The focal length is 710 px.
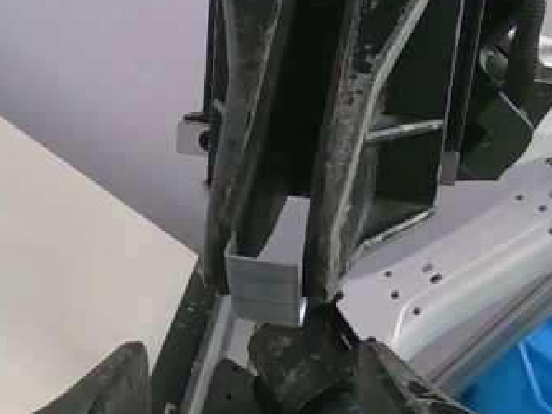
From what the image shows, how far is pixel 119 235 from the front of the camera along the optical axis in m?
0.68

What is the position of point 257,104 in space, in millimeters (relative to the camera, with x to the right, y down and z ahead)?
(-4, -19, 137)

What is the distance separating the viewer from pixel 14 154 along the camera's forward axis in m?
0.67

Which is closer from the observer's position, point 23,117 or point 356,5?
point 356,5

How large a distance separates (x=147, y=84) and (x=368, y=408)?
65.4cm

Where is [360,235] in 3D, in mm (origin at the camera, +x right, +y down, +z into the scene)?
(19, 7, 162)

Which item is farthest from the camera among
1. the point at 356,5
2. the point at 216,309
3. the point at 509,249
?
the point at 216,309

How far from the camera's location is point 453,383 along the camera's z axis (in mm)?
833

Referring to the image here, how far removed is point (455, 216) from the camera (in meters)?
0.75

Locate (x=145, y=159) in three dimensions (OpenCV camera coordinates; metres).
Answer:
(-0.140, -0.050, 0.771)

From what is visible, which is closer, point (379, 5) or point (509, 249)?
point (379, 5)

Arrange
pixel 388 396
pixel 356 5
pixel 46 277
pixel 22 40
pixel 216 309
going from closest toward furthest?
1. pixel 388 396
2. pixel 356 5
3. pixel 46 277
4. pixel 216 309
5. pixel 22 40

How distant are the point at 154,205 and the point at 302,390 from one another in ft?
1.29

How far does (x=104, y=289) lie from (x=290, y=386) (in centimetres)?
21.8

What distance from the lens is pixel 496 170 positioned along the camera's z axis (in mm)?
306

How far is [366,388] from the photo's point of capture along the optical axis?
0.422 feet

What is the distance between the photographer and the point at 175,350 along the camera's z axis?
59.8cm

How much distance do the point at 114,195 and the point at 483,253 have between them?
1.461 ft

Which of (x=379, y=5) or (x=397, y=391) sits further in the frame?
(x=379, y=5)

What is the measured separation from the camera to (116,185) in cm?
78.5

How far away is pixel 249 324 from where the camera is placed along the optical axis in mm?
690

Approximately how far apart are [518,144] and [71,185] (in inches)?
19.45

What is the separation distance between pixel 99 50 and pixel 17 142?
12.6cm
